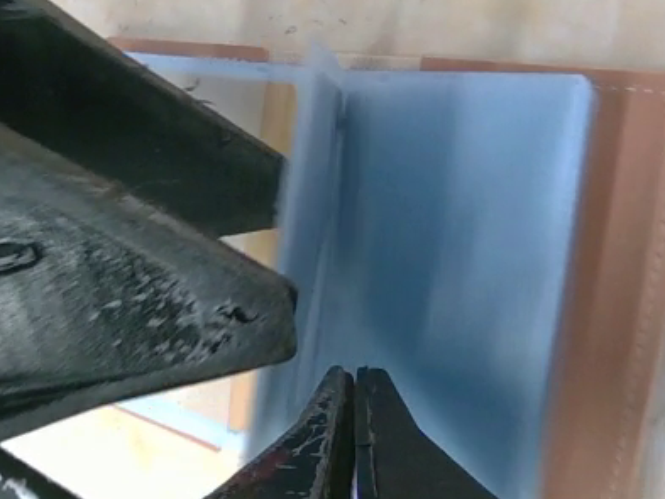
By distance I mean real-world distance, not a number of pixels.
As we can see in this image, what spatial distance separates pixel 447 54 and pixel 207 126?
56 millimetres

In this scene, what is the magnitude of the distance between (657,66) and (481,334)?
61mm

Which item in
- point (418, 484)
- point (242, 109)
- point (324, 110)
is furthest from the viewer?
point (242, 109)

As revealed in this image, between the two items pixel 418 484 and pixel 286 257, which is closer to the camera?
pixel 418 484

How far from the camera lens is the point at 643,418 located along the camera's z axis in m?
0.140

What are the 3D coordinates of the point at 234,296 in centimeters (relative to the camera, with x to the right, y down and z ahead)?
(-1.3, 0.6, 10.0)

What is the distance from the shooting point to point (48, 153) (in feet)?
0.301

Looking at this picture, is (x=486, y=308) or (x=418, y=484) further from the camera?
(x=486, y=308)

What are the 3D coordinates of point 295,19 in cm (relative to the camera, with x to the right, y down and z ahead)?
(-0.9, -5.6, 18.0)

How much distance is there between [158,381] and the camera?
10.3 cm

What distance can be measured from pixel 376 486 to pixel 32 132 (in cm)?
9.2

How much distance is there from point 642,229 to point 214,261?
0.084 m

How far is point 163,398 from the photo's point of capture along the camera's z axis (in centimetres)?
21.0

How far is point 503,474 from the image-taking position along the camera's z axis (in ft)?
0.466

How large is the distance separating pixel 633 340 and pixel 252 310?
8.0 centimetres

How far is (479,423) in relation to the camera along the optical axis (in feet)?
0.474

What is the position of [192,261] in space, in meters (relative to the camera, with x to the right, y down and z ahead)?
(-0.018, 0.002, 0.097)

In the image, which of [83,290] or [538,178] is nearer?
[83,290]

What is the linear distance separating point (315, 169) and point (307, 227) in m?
0.012

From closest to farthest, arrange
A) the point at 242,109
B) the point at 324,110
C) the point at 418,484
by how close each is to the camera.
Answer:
the point at 418,484 < the point at 324,110 < the point at 242,109

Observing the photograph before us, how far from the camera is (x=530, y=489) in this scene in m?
0.141

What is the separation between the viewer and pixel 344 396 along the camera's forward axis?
4.89 inches

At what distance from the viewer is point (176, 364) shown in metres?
0.103
